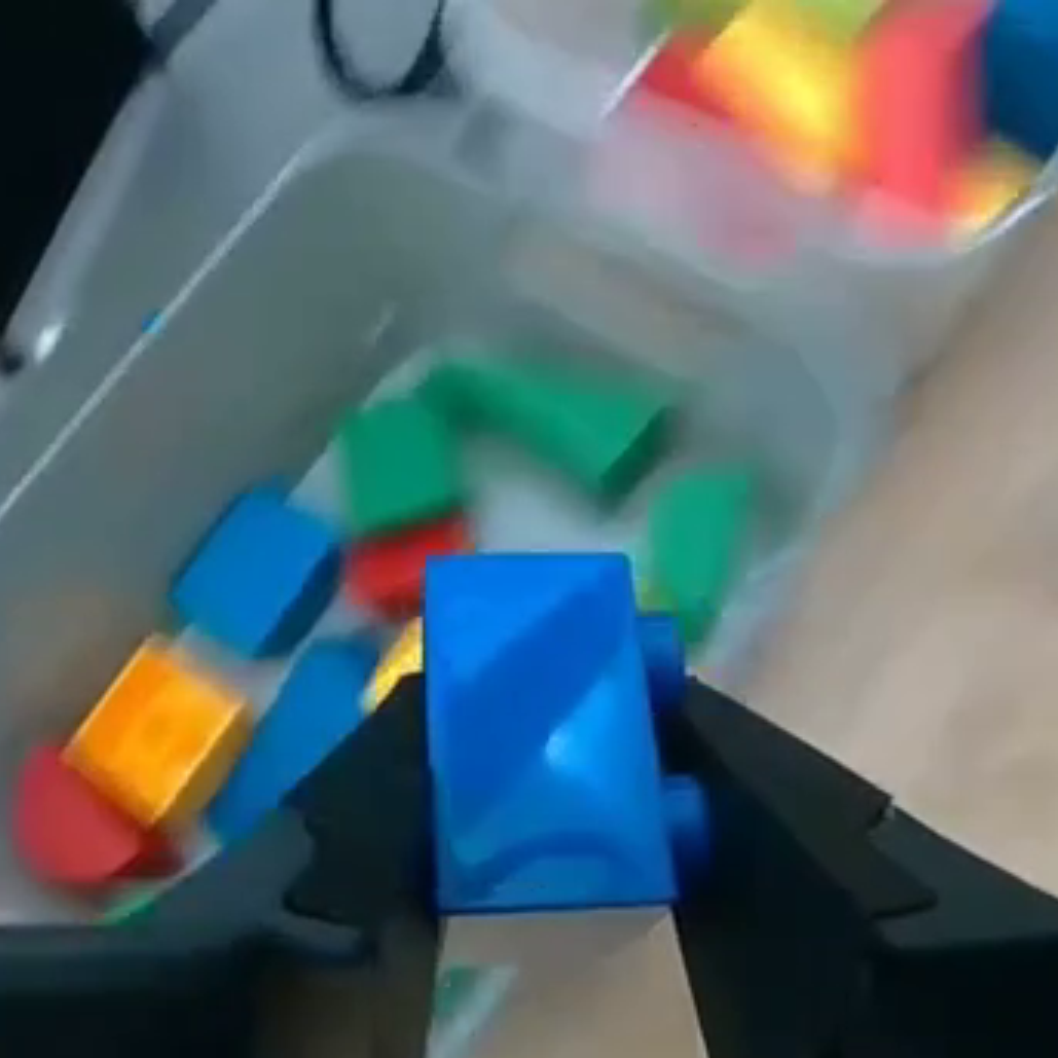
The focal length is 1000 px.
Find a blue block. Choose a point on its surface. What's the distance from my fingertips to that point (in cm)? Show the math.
Where the fingertips would meet: at (551, 739), depth ≈ 11.0 cm
Blue block: at (538, 732), depth ≈ 8.3 cm
Forward = object depth − fingertip depth = 8.3 − 11.0 = -2.7 cm
Right of the fingertips ≈ -0.4 cm
Down from the fingertips ≈ -0.5 cm
Total distance = √(forward² + right² + down²) = √((-2.7)² + (-0.4)² + (-0.5)²) = 2.8 cm
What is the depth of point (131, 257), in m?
1.35
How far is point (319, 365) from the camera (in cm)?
25.9
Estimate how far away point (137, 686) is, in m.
0.24
